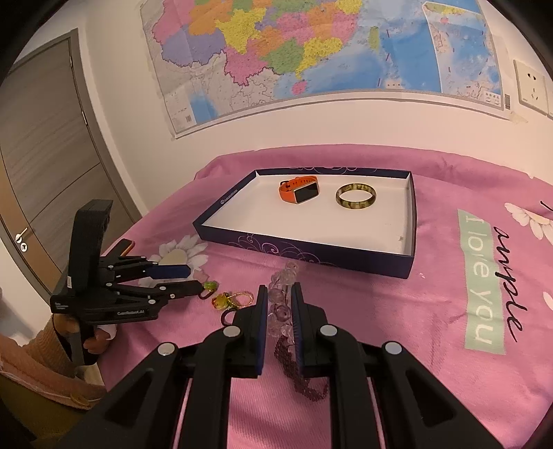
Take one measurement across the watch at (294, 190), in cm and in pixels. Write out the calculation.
True size ≈ 6.2 cm
Edge pixels: (280, 195), (317, 184)
Size in the image = √((317 − 280)² + (195 − 184)²) = 39 px
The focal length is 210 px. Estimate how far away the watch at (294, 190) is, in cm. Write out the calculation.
Distance = focal length × true size / size in the image = 210 × 6.2 / 39 = 33.4 cm
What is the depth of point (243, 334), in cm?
7.7
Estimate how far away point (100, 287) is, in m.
0.150
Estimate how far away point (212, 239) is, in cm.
30.8
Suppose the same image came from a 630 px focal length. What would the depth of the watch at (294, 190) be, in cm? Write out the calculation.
Distance = focal length × true size / size in the image = 630 × 6.2 / 39 = 100.2 cm
